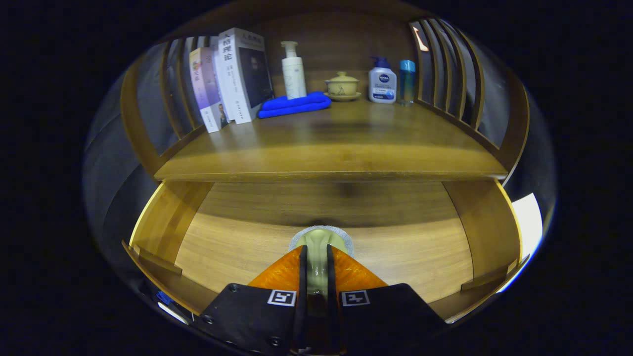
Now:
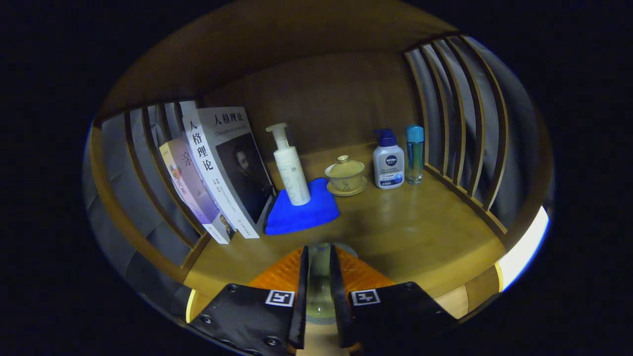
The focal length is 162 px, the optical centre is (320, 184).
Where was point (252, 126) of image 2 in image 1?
[266, 49]
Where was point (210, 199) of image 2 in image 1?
[216, 88]
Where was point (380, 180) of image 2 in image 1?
[373, 92]
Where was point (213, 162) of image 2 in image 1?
[233, 55]
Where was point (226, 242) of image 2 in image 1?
[217, 129]
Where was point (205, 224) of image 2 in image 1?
[203, 109]
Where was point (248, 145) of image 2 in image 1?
[261, 58]
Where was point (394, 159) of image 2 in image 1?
[387, 78]
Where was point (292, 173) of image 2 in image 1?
[294, 73]
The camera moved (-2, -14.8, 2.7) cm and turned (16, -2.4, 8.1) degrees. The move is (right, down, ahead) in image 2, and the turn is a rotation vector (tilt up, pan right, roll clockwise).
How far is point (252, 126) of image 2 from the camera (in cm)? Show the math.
Same point in image 1: (266, 49)
Lens distortion: too large to triangulate
Depth by eye ~ 34.4 cm
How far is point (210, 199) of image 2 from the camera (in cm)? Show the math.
Same point in image 1: (216, 88)
Lens distortion: too large to triangulate
Depth by eye ~ 24.5 cm
